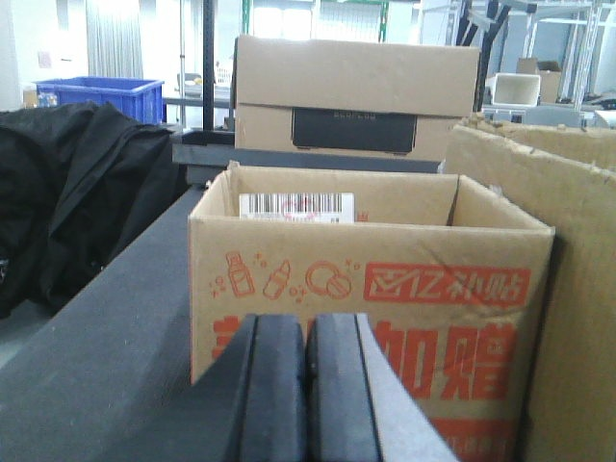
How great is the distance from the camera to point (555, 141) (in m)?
0.451

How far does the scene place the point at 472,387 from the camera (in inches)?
9.90

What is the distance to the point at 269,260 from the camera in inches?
9.09

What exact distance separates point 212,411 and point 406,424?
0.028 m

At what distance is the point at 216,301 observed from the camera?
23.7 cm

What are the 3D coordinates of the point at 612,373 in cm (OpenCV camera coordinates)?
(13.1, 6.8, 19.7)

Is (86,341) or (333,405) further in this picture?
(86,341)

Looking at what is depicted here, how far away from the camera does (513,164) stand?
297mm

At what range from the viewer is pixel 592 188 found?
0.216 meters

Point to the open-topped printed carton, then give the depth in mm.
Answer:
(366, 289), 234 mm

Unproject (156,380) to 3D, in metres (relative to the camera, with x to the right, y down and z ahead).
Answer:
(-0.101, 0.122, 0.343)

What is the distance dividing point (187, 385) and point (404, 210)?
8.11 inches

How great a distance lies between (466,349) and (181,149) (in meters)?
0.764

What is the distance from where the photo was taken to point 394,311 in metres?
0.237

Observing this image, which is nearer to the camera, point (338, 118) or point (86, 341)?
point (86, 341)

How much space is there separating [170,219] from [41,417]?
0.448 metres

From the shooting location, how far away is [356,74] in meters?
0.888

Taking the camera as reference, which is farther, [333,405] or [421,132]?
[421,132]
